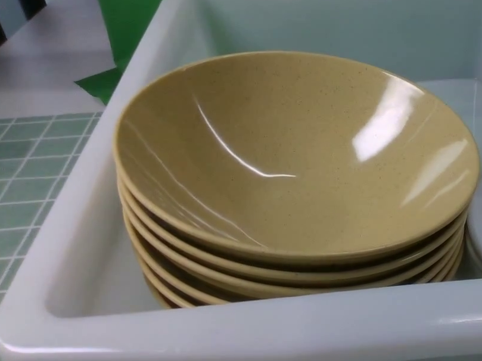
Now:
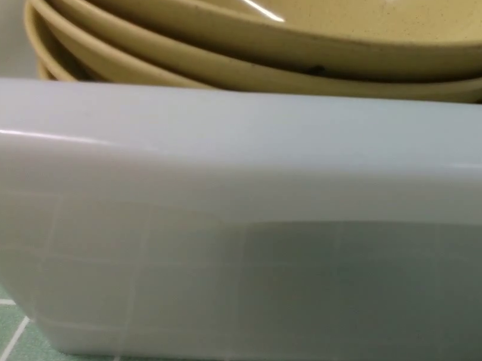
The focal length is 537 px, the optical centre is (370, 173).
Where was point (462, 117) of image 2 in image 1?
[419, 293]
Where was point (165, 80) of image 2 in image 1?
[247, 286]
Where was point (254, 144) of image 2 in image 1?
[311, 334]
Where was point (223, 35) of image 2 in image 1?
[279, 260]
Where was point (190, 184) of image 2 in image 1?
out of view
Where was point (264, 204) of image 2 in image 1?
out of view
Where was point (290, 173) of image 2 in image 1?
[333, 349]
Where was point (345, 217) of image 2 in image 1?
out of view
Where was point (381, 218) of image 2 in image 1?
out of view
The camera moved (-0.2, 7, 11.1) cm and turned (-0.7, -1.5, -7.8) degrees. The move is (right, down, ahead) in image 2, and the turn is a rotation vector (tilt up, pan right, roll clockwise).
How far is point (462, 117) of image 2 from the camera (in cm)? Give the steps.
Same point in image 1: (419, 293)
Lens distortion: small
With the camera's turn undone = (419, 293) rotated by (0.7, 1.5, 7.8) degrees = (417, 293)
Parallax in y = 293 - 117 = 176 px
Pixels from centre = 293 - 173 = 120 px
Depth = (focal length · move down - pixels from centre · move ahead) / parallax = (537 · 7 - 120 · 11.1) / 176 = (3759 - 1332) / 176 = 2427 / 176 = 13.8 cm
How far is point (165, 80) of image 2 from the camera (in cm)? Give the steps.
Same point in image 1: (247, 286)
Lens distortion: small
With the camera's turn undone = (247, 286) rotated by (0.7, 1.5, 7.8) degrees = (248, 262)
Parallax in y = 262 - 80 = 182 px
Pixels from centre = 262 - 173 = 89 px
Depth = (focal length · move down - pixels from centre · move ahead) / parallax = (537 · 7 - 89 · 11.1) / 182 = (3759 - 987.9) / 182 = 2771.1 / 182 = 15.2 cm
